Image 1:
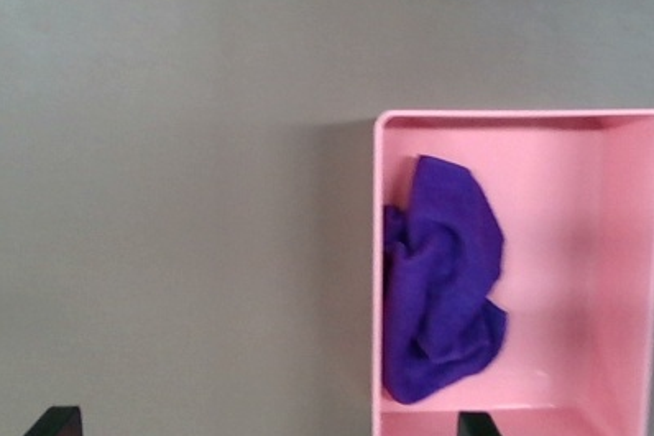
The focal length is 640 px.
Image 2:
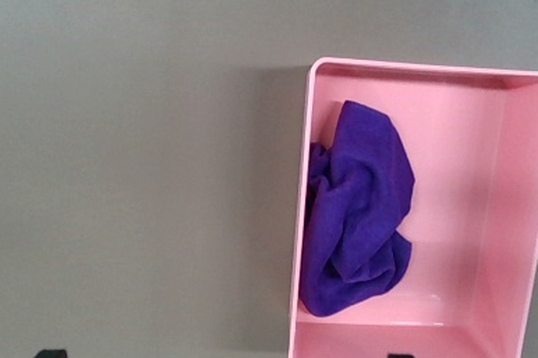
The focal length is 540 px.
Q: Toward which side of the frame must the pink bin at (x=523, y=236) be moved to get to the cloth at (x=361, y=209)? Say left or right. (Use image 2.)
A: left
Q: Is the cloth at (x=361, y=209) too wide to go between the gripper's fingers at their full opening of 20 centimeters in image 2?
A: Nope
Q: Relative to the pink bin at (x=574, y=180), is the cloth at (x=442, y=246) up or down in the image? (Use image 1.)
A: down
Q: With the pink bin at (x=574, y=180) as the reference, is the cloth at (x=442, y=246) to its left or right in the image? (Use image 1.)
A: left
